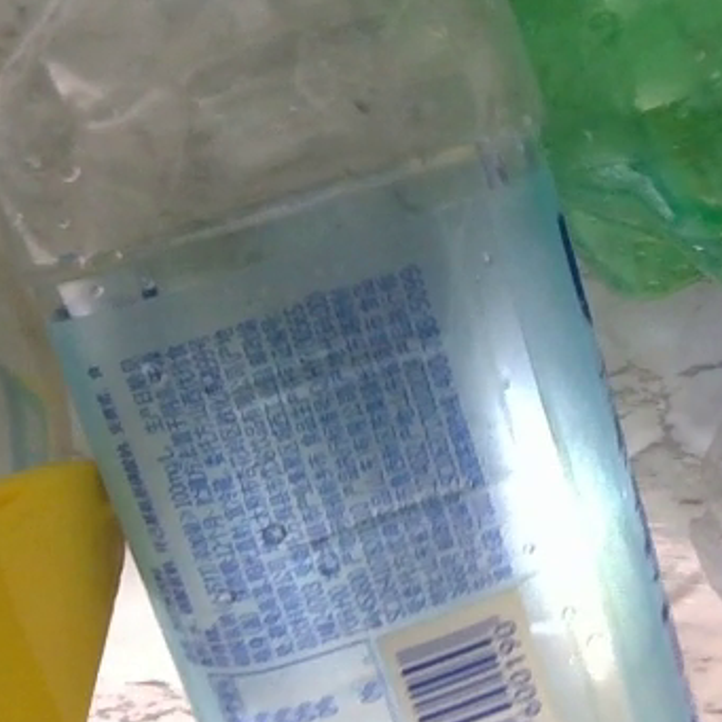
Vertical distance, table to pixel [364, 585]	5 cm.
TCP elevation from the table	4 cm.
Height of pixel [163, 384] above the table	5 cm.
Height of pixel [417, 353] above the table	5 cm.
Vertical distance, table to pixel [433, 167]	5 cm.
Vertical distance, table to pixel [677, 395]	0 cm.
